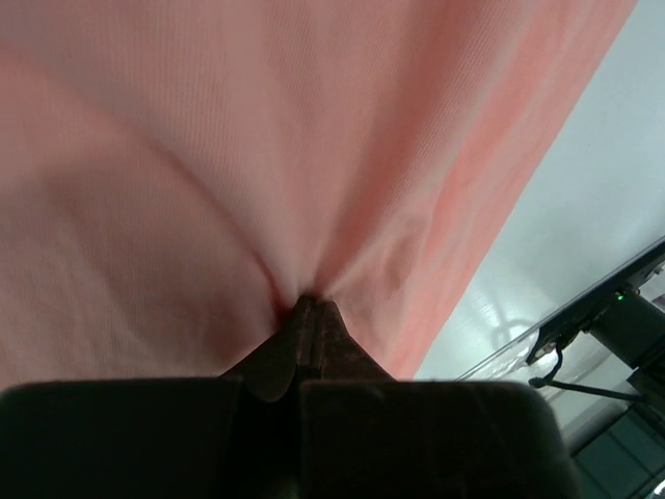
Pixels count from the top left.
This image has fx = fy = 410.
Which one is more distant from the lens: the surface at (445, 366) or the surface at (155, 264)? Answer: the surface at (445, 366)
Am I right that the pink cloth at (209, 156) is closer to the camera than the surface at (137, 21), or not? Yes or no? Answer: no
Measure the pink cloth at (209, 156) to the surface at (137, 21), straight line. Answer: They're about 1.1 inches apart.
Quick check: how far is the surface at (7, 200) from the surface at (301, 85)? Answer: Roughly 2.5 inches.
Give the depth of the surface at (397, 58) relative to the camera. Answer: Roughly 3.9 inches.
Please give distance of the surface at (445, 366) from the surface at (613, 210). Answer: I get 6.2 inches.
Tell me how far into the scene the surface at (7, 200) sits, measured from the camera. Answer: Maybe 3.1 inches.
